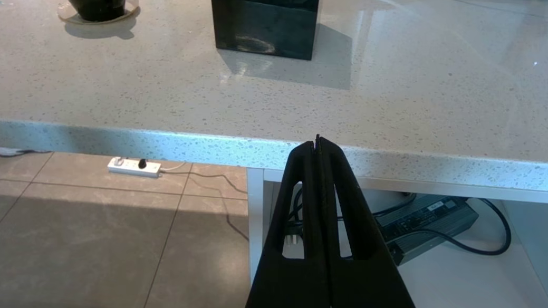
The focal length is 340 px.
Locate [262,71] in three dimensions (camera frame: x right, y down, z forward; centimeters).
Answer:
(-1.2, -9.5, 39.5)

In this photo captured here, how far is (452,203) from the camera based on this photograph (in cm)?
61.1

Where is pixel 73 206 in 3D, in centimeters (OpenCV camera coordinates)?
(-69.3, 18.2, 119.3)

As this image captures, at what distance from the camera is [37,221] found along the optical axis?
1.152m

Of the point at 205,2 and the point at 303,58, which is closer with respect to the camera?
the point at 303,58

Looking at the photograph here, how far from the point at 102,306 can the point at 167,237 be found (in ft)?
0.852

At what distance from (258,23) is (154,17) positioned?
0.186 metres

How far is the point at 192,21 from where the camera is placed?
0.485 meters

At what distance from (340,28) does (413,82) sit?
152 millimetres

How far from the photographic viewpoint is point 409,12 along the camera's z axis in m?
0.529

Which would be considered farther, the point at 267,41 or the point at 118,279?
the point at 118,279

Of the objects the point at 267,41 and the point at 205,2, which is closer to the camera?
the point at 267,41

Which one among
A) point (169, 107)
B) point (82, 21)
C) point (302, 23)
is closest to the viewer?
point (169, 107)

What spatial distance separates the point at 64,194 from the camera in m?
1.229

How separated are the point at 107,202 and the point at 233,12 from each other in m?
1.024

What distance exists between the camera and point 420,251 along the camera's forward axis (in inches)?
22.51

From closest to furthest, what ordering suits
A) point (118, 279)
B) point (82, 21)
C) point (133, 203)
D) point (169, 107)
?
point (169, 107)
point (82, 21)
point (118, 279)
point (133, 203)

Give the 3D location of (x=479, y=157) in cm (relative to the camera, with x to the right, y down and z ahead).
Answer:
(18.8, 0.3, 29.9)

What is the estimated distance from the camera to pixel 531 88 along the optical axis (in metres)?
0.381

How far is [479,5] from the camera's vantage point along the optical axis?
557 mm

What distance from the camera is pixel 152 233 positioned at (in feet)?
3.663

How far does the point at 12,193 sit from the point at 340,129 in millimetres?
1359

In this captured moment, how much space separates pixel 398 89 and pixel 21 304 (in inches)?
45.33
